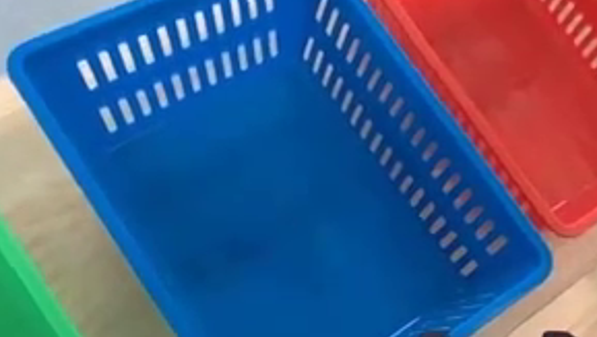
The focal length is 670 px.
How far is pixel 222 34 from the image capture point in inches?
10.49

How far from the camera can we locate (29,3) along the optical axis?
4.848ft

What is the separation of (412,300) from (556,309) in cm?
20.5

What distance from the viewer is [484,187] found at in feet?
0.730

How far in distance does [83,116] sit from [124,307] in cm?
6.8

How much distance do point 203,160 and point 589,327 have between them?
11.13 inches

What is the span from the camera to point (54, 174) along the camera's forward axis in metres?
0.273

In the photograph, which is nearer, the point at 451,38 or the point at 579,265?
the point at 451,38

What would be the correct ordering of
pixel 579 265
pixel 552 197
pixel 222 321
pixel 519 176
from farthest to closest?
pixel 579 265 → pixel 552 197 → pixel 222 321 → pixel 519 176

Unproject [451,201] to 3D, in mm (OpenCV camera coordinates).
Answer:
(57, 12, 244)

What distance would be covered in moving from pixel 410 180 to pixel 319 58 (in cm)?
6.3

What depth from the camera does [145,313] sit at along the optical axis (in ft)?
0.831

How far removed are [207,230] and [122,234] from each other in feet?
0.202

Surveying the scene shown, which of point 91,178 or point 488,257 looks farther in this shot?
point 488,257

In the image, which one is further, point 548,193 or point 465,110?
point 548,193

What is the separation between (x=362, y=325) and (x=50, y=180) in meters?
0.126

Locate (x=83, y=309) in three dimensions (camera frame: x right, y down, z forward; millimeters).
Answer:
(-74, 50, 252)

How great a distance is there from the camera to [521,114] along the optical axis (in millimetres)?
297

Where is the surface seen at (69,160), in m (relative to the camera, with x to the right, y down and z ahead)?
(-0.064, -0.001, 0.214)

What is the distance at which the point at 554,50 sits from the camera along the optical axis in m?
0.311

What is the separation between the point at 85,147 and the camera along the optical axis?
10.39 inches

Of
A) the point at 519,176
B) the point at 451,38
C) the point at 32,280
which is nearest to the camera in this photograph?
the point at 32,280

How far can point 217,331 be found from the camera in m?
0.247
